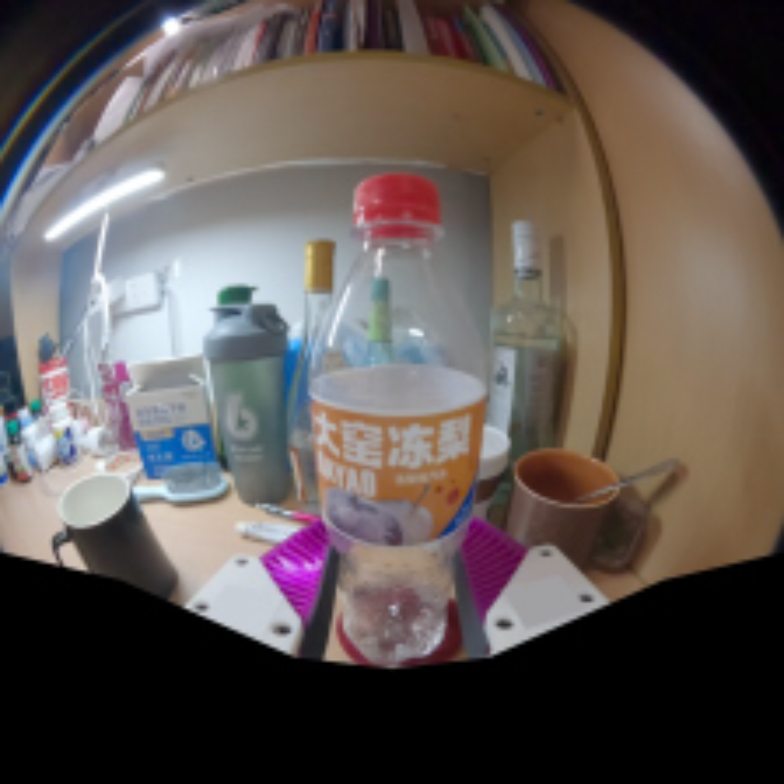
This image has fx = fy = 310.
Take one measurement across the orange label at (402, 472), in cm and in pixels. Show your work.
Actual size: about 5.0 cm
Edge pixels: (320, 472), (477, 472)
Apparent size = 477 - 320 = 157 px
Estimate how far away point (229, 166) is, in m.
0.382
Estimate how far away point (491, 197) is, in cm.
43.9
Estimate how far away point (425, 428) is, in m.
0.078
